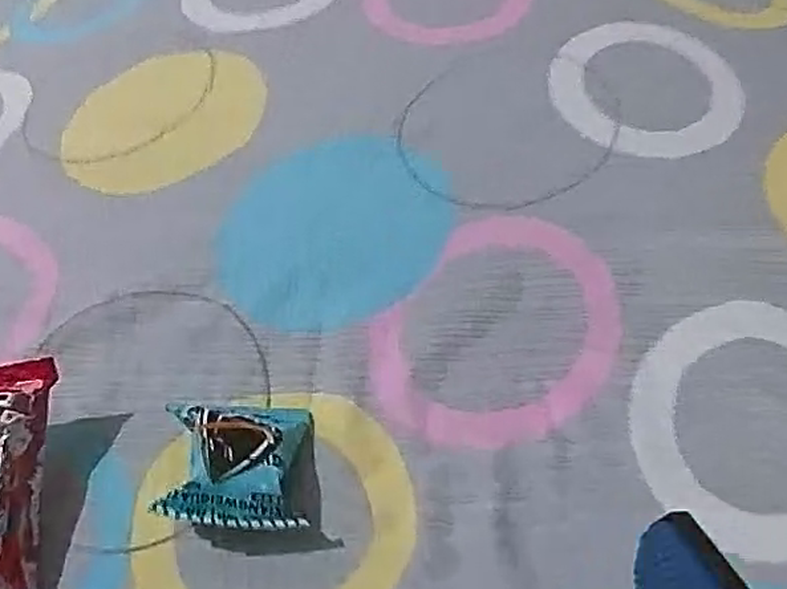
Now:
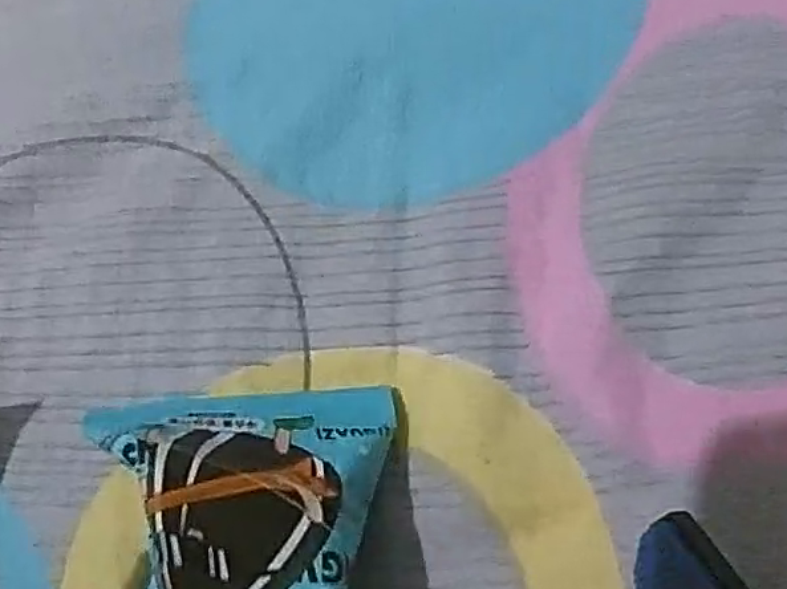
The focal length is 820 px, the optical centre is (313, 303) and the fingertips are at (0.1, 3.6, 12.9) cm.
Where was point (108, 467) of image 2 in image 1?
[171, 438]
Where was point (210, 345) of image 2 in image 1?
[222, 389]
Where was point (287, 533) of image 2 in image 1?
[258, 445]
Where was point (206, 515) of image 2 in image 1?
[224, 434]
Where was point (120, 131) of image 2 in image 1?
[181, 291]
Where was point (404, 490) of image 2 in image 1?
[311, 453]
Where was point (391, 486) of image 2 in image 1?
[306, 448]
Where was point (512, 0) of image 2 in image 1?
[381, 238]
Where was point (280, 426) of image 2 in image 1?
[255, 416]
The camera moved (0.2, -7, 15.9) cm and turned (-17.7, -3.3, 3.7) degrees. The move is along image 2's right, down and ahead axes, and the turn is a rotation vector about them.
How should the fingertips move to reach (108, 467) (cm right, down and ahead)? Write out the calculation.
Match in image 1: (171, 438)
Lens distortion: small
Corrected for the turn = (171, 438) rotated by (17.7, 3.3, -3.7) degrees = (221, 190)
Disparity in y = 190 - 467 = -277 px
Pixels from centre = 190 - 303 = -113 px
Depth = (focal length * move down - pixels from centre * move ahead) / disparity = (820 * (-7) - (-113) * 15.9) / (-277) = (-5740 - (-1796.7)) / (-277) = -3943.3 / (-277) = 14.2 cm
Right of the camera: about -3.7 cm
Down from the camera: about 3.0 cm
From the fingertips = (right, down, depth) - fingertips = (-3.7, 3.0, 14.2) - (0.1, 3.6, 12.9) = (-3.8, -0.6, 1.3) cm
Between the fingers? maybe
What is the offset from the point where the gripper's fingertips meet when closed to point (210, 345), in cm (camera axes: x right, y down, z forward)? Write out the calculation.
Match in image 1: (222, 389)
Lens distortion: small
Corrected for the turn = (222, 389) rotated by (17.7, 3.3, -3.7) degrees = (266, 138)
Disparity in y = 138 - 345 = -207 px
Pixels from centre = 138 - 303 = -165 px
Depth = (focal length * move down - pixels from centre * move ahead) / disparity = (820 * (-7) - (-165) * 15.9) / (-207) = (-5740 - (-2623.5)) / (-207) = -3116.5 / (-207) = 15.1 cm
Right of the camera = (x - centre x) * depth / focal length = (210 - 313) * 15.1 / 820 = -1.9 cm
Down from the camera = (y - centre y) * depth / focal length = (345 - 303) * 15.1 / 820 = 0.8 cm
From the fingertips = (right, down, depth) - fingertips = (-1.9, 0.8, 15.1) - (0.1, 3.6, 12.9) = (-2.0, -2.8, 2.2) cm
Between the fingers? no
